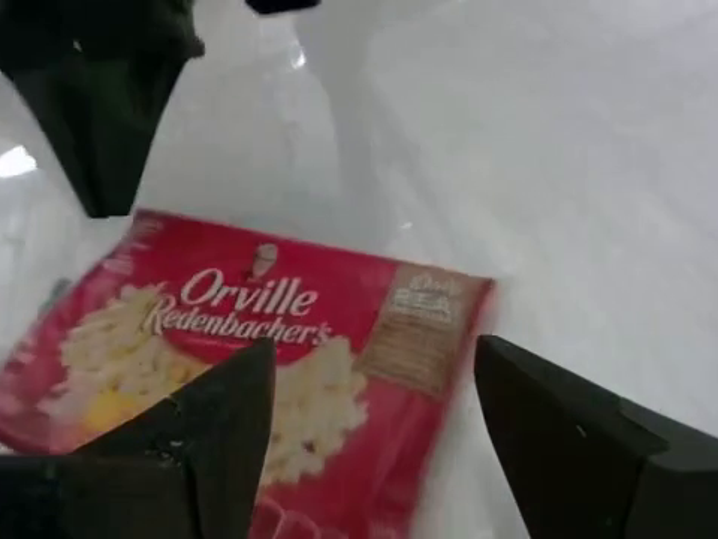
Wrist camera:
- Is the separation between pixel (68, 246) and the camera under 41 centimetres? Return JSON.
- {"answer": true}
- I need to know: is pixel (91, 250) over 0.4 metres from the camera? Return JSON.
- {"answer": false}
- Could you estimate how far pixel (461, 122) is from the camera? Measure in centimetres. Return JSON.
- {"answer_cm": 21.9}
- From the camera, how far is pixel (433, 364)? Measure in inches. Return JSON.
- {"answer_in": 5.5}
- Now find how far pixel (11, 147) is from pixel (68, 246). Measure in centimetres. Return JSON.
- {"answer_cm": 13.4}
